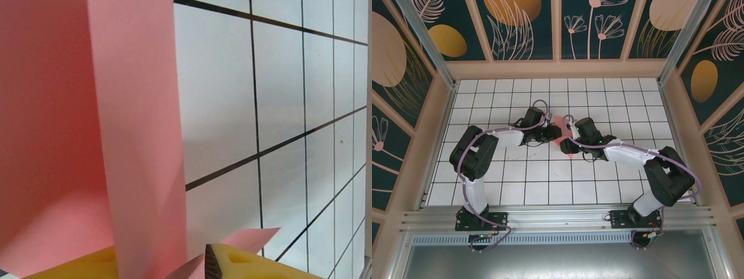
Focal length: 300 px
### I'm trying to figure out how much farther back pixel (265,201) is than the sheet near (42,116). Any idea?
140mm

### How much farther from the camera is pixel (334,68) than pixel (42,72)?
270mm

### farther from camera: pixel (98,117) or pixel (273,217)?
pixel (273,217)

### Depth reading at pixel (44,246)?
103mm

